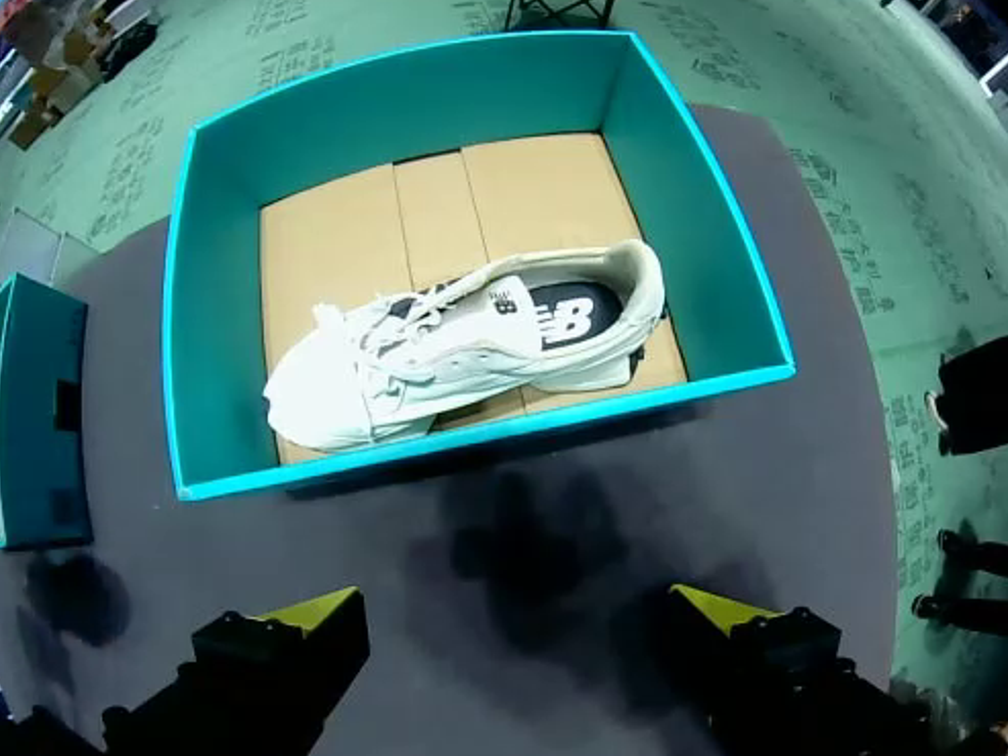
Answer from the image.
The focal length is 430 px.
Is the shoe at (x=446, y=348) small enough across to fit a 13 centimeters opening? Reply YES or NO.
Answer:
YES
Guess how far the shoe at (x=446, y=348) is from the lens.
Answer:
24.9 centimeters
